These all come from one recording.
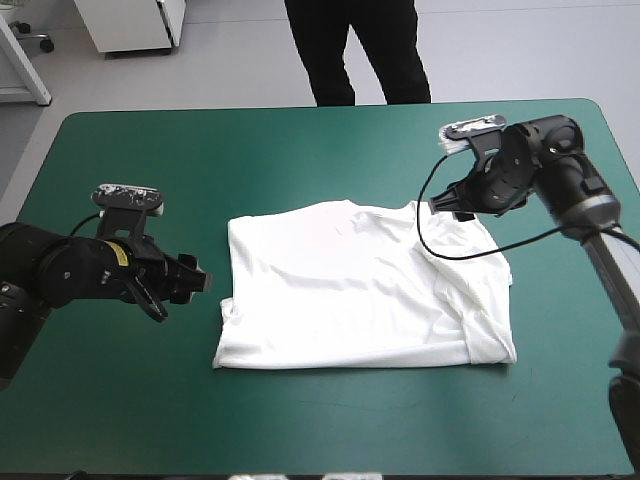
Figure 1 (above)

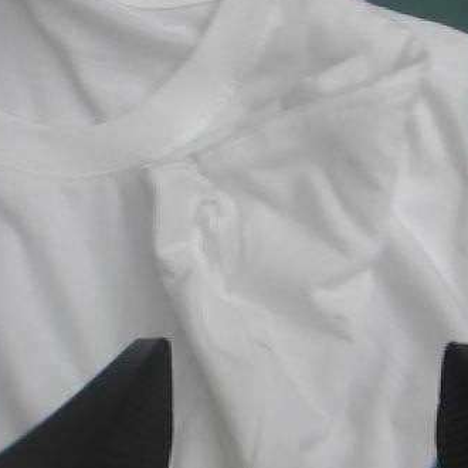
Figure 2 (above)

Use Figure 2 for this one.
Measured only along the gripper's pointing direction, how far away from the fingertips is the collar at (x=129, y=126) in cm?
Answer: 17.5 cm ahead.
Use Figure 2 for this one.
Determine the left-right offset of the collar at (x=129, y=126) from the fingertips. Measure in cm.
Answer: Approximately 7.0 cm left.
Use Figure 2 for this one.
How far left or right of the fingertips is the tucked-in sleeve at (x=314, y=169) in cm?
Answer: Probably 0.5 cm right.
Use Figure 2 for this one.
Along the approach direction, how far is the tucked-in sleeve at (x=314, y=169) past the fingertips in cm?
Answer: Something like 17.2 cm.
